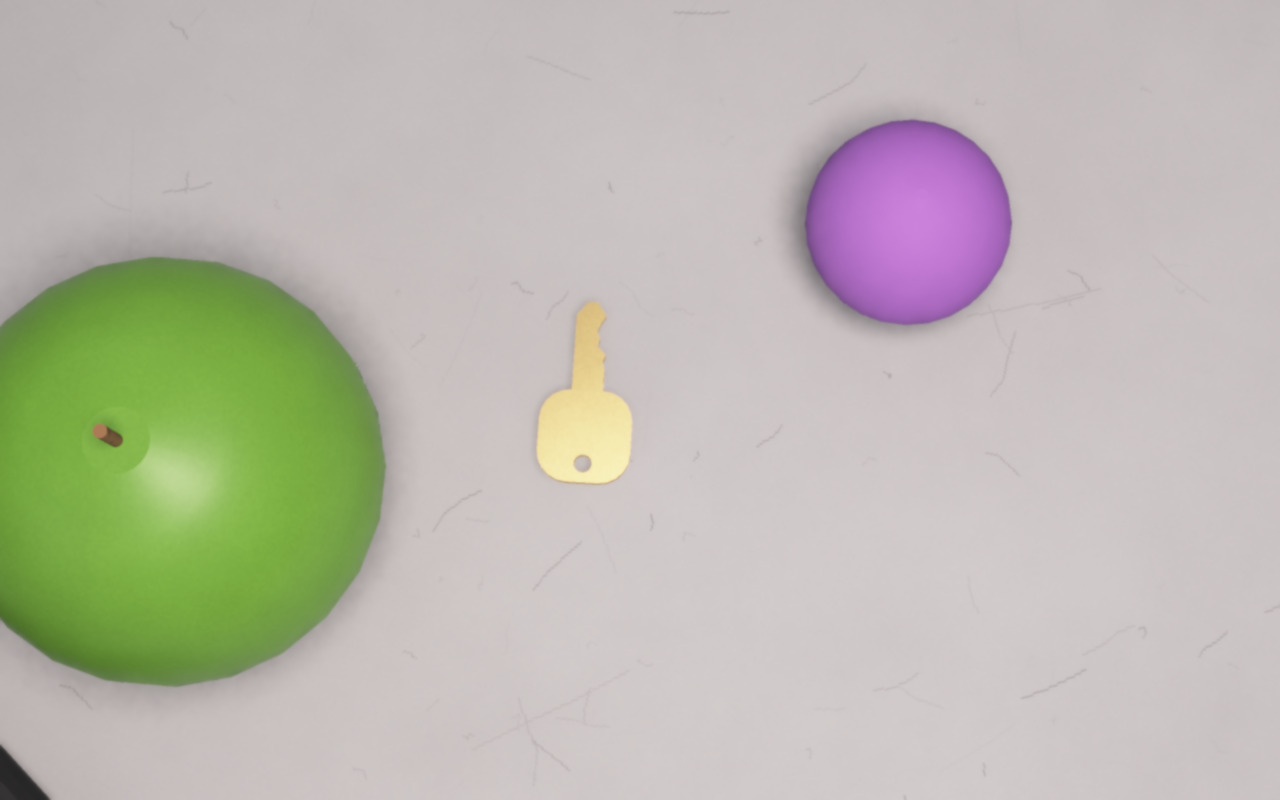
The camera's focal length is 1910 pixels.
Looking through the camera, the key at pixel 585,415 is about 41.0 cm away.
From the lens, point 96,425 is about 32.5 cm away.
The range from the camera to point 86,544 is 33.5 cm.
